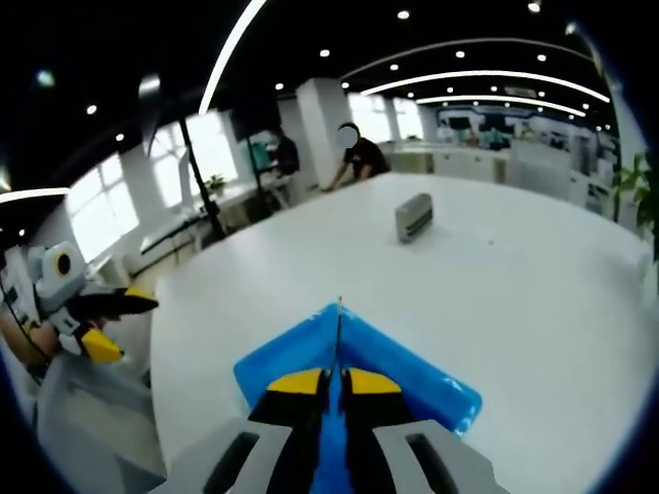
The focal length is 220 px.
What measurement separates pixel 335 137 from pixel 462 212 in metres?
3.51

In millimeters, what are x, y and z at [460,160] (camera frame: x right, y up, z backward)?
(1392, 1128, -1873)

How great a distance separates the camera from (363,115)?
424.7cm

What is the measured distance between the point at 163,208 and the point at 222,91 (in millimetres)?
2275

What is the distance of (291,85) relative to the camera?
312.5cm

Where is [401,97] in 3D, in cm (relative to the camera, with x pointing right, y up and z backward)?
(190.5, 463.2, -452.7)

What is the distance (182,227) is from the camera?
61.9 cm

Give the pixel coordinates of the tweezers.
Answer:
(339, 333)

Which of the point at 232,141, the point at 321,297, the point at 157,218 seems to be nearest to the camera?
the point at 321,297

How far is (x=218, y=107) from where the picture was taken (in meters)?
2.81

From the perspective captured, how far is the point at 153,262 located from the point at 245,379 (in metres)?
4.20

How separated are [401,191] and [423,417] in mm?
721

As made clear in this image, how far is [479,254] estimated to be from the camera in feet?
1.03

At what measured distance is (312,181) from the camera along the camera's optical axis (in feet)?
13.95

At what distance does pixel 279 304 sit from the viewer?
1.060ft

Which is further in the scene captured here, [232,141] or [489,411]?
[232,141]

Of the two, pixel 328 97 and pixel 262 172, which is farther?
pixel 328 97

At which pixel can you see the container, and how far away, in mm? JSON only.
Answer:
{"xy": [279, 364], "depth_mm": 193}

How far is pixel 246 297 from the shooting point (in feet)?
1.16
